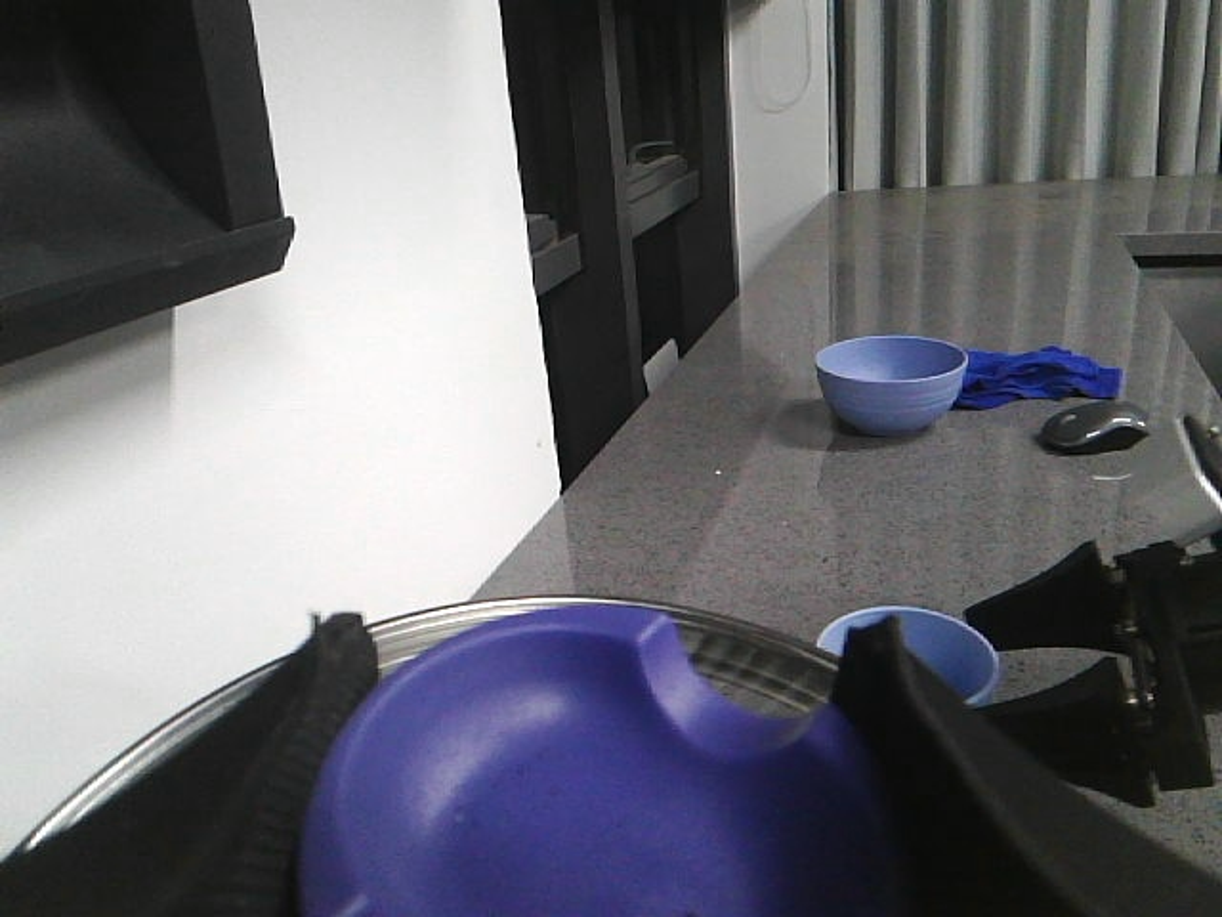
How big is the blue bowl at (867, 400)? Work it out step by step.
Real span ≈ 12.7 cm
Opposite edges: (821, 385), (961, 385)
Span in the image = 961 − 821 = 140 px
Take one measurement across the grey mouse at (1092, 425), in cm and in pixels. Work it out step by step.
Real span ≈ 4.5 cm
Opposite edges: (1089, 404), (1096, 451)
Span in the image = √((1096 − 1089)² + (451 − 404)²) = 48 px
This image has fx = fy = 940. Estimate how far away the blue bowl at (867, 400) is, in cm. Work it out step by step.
Distance from the camera = focal length × real span / span in the image = 940 × 12.7 / 140 = 85.3 cm
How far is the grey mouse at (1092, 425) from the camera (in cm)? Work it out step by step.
Distance from the camera = focal length × real span / span in the image = 940 × 4.5 / 48 = 88.1 cm
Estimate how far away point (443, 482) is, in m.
0.67
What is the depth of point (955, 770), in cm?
8.1
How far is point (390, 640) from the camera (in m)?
0.17
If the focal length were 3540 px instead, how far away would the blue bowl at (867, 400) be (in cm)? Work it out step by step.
Distance from the camera = focal length × real span / span in the image = 3540 × 12.7 / 140 = 321.1 cm
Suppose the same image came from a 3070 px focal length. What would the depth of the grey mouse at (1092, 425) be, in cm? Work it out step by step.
Distance from the camera = focal length × real span / span in the image = 3070 × 4.5 / 48 = 287.8 cm
